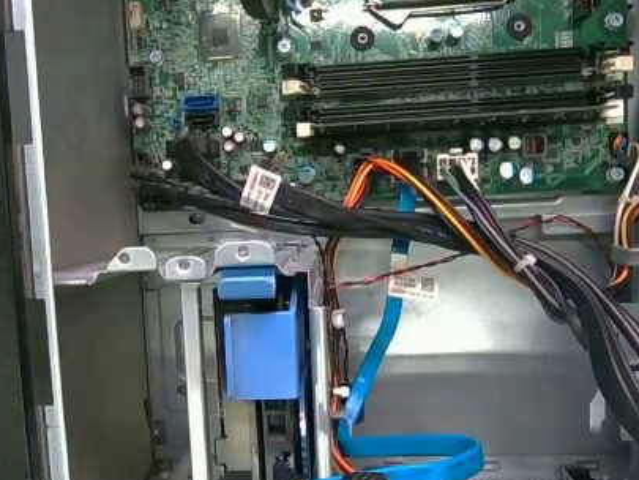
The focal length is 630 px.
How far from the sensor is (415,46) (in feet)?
1.045

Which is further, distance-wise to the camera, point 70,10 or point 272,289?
point 70,10

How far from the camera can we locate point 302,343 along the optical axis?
19.6cm

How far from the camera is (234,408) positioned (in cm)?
19.1

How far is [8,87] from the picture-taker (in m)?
0.171

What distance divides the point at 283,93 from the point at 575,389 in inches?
8.63

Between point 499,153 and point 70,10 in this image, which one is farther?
point 499,153

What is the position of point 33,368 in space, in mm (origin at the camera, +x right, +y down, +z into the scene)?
(-84, 38, 176)

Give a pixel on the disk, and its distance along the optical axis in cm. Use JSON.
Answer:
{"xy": [261, 337], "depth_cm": 18.6}

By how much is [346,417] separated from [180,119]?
17.2 centimetres

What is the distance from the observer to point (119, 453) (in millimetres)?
282

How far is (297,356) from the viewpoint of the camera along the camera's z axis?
18.7 centimetres

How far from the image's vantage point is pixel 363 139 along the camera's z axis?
319 mm

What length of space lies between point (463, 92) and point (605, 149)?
0.075 meters

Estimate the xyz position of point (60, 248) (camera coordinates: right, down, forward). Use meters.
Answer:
(-0.092, 0.003, 0.214)

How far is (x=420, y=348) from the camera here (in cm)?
34.7

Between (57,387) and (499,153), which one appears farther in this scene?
(499,153)

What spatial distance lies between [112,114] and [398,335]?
18.8 centimetres
